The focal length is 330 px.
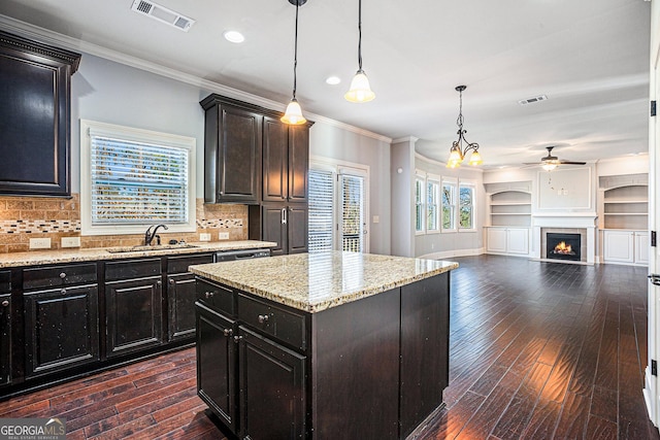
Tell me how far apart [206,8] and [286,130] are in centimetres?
180

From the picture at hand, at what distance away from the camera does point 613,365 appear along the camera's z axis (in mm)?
2803

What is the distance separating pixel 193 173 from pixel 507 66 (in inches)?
143

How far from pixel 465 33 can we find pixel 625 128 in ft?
16.6

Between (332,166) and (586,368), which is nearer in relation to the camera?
(586,368)

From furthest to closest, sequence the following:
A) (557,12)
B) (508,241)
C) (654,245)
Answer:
(508,241) → (557,12) → (654,245)

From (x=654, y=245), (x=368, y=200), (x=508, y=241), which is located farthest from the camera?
(x=508, y=241)

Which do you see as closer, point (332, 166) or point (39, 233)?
point (39, 233)

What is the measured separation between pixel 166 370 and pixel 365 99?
2.65m

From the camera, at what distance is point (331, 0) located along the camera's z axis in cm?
243

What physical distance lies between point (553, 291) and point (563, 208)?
4.93 meters

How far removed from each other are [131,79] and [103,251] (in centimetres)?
176

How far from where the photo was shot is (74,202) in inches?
118

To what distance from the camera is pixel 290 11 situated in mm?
2578

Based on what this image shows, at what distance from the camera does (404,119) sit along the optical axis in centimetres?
532

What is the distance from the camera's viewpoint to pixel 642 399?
2.27 meters

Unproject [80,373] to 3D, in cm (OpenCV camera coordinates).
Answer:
(-199, 123, 261)

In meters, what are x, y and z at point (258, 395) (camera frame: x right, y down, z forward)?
(-0.34, 0.83, 1.56)

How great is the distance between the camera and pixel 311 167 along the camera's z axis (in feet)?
16.7

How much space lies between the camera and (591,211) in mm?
8844

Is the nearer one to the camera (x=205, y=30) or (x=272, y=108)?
(x=205, y=30)

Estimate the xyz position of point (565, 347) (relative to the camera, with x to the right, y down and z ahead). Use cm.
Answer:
(229, 124, 317)

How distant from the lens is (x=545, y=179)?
9609mm
